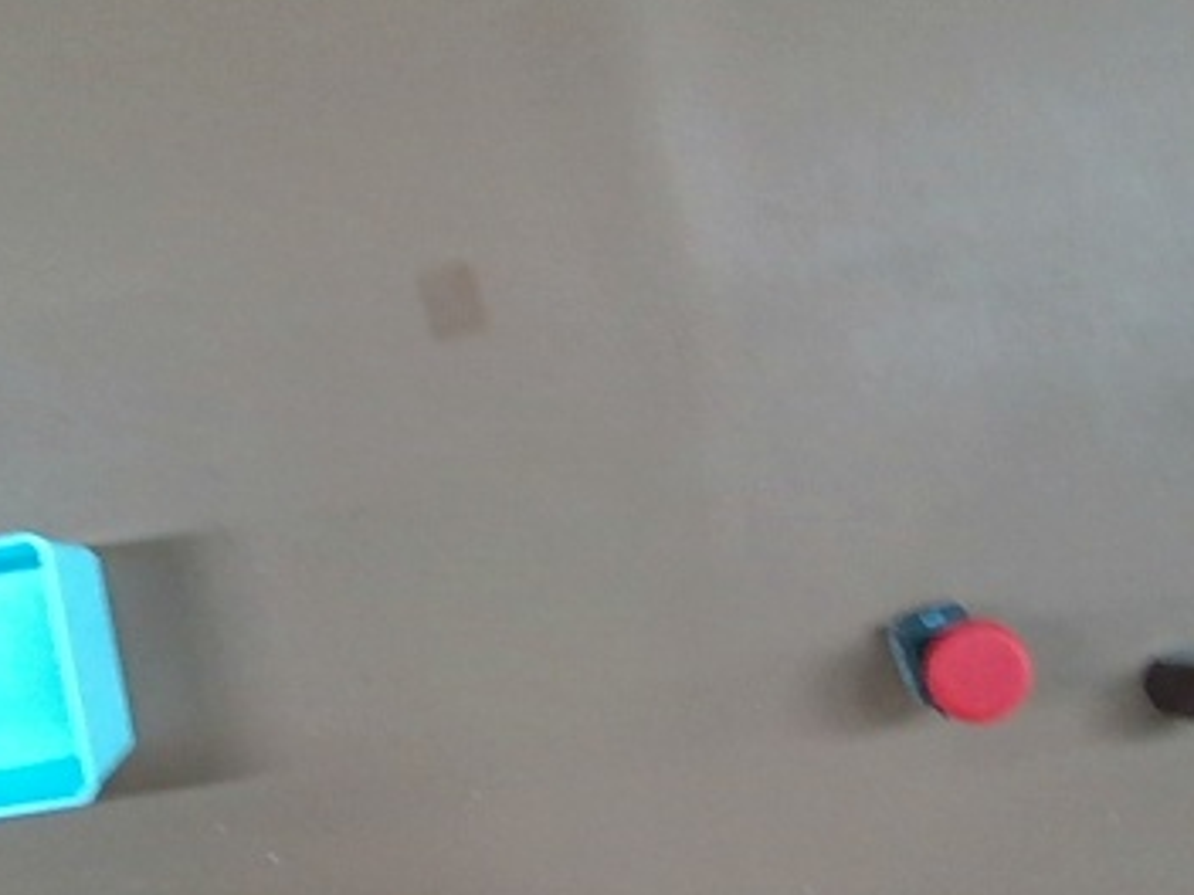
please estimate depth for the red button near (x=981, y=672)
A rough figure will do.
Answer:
0.49 meters.
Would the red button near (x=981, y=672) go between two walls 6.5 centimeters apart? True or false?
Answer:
True.
